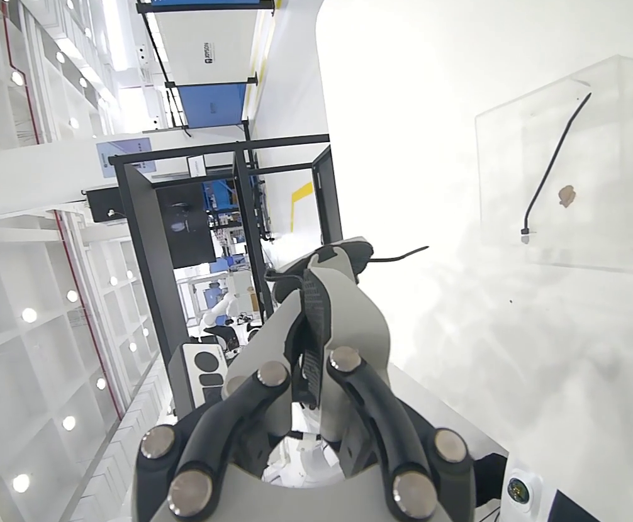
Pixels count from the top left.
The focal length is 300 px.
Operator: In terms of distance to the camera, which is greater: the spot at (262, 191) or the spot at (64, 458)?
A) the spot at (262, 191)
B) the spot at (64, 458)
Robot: A
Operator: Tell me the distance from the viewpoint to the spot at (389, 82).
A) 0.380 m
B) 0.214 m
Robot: A
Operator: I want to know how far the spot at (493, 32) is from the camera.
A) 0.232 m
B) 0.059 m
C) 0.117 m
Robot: A
